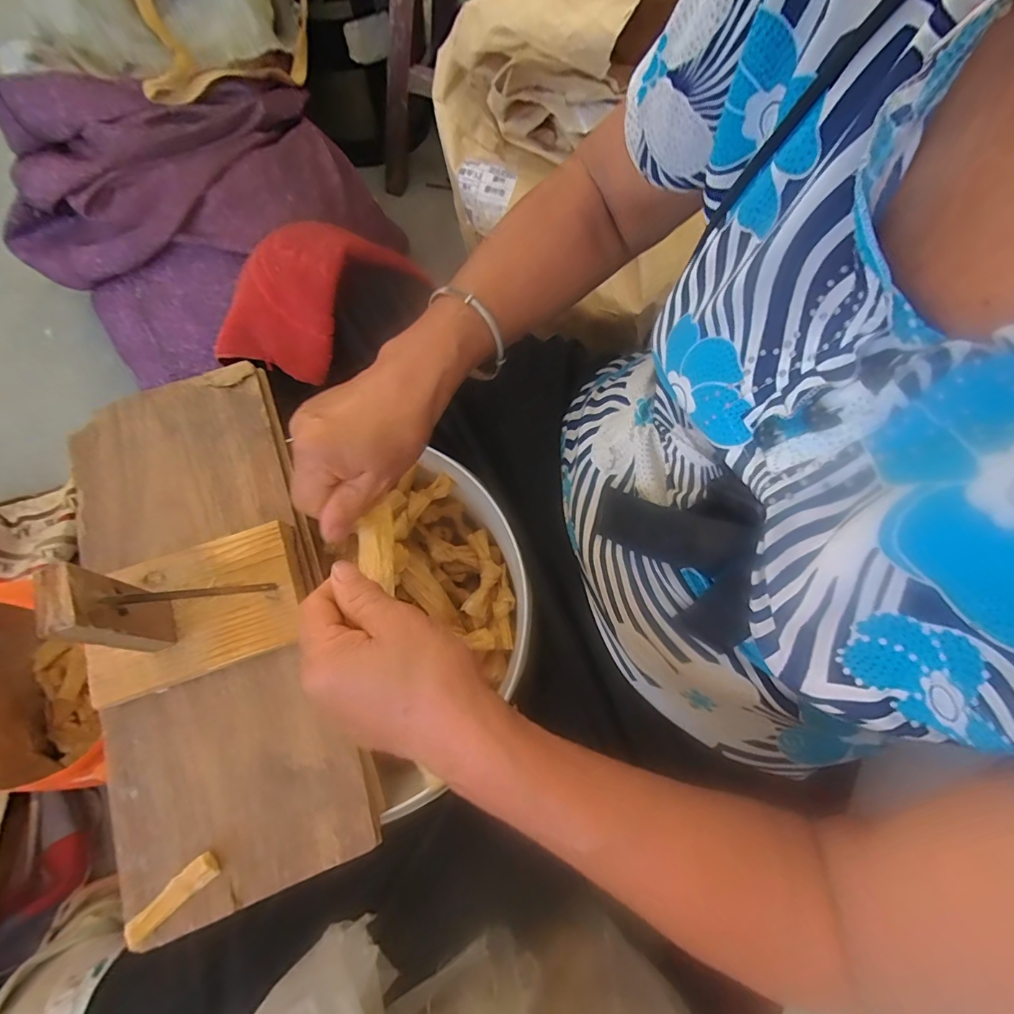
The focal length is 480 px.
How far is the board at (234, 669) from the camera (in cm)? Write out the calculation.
Edge pixels: (136, 398), (264, 900)
Real size ≈ 32.2 cm
Apparent size = sqrt((264 - 136)^2 + (900 - 398)^2) = 518 px
Depth = focal length * real size / apparent size = 480 * 32.2 / 518 = 29.8 cm
